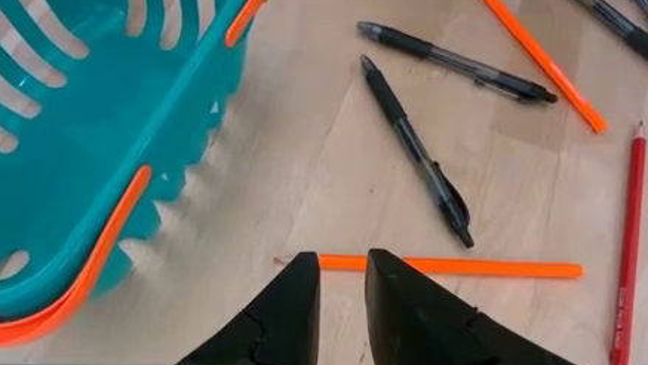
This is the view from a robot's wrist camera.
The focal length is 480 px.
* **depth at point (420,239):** 28 centimeters
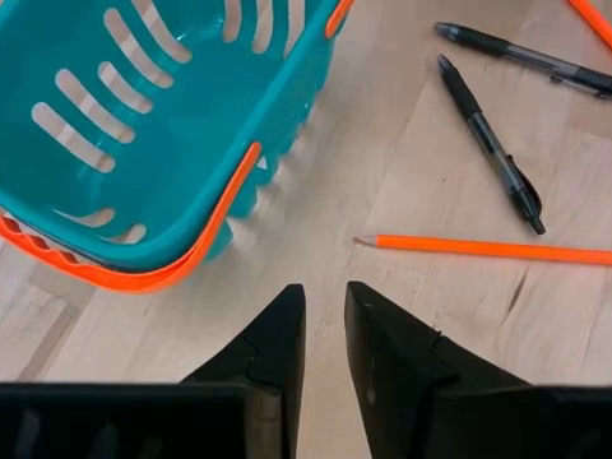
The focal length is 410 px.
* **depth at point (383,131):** 29 centimeters
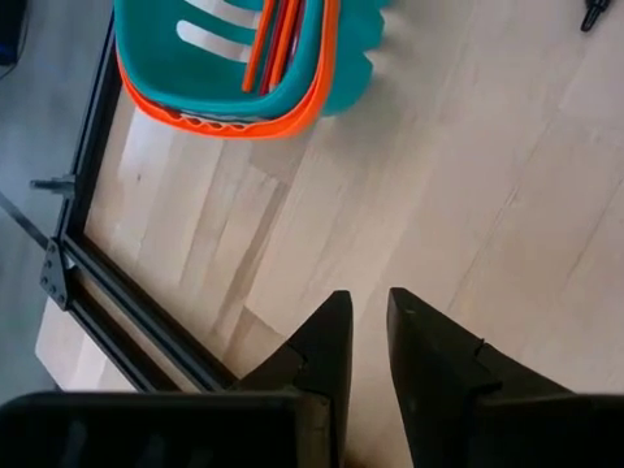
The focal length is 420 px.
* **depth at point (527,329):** 23 centimeters
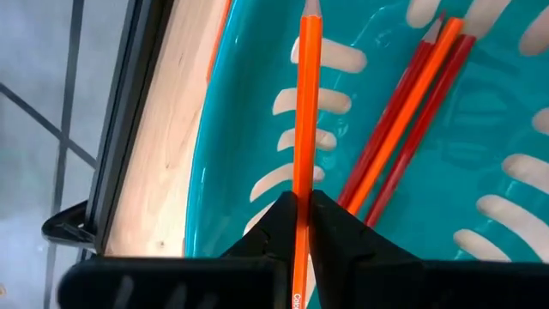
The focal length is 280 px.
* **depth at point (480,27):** 14 centimeters
